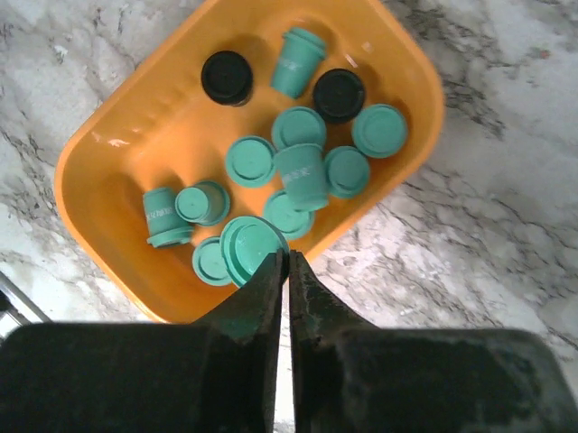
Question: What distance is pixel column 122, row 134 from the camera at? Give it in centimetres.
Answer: 25.5

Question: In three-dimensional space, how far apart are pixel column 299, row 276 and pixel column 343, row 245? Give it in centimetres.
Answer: 18.6

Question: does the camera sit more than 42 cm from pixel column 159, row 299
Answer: No.

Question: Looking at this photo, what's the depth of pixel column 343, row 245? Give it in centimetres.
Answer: 29.3

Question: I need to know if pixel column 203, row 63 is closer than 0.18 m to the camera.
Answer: No.

